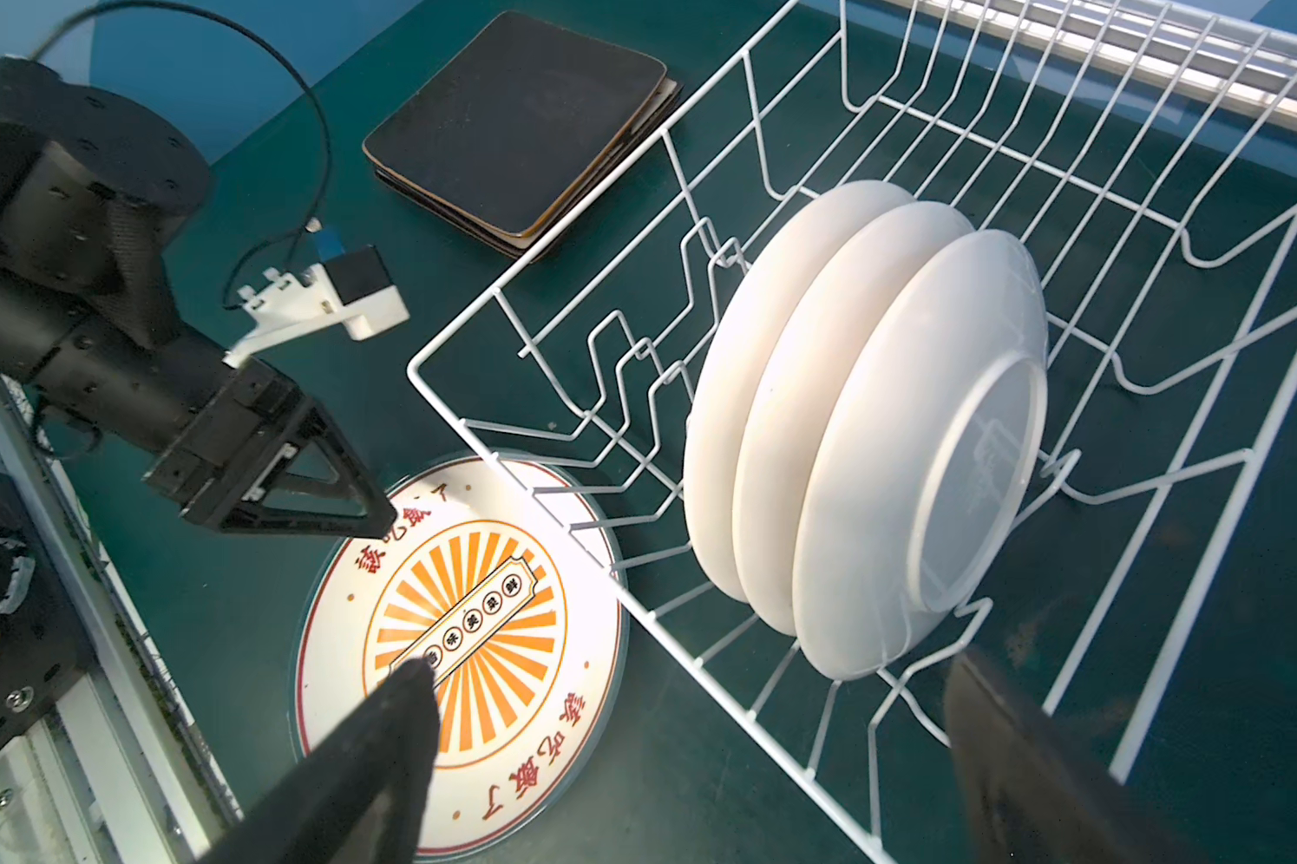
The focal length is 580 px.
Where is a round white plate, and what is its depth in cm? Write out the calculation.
Pixel: (885, 254)
Endpoints: (742, 585), (910, 203)
Size in the image = √((910 − 742)² + (585 − 203)²) = 417 px
True size ≈ 15.6 cm
Distance = focal length × true size ÷ size in the image = 580 × 15.6 ÷ 417 = 21.7 cm
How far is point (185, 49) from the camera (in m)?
0.577
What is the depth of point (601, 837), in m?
0.298
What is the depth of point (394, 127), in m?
0.522
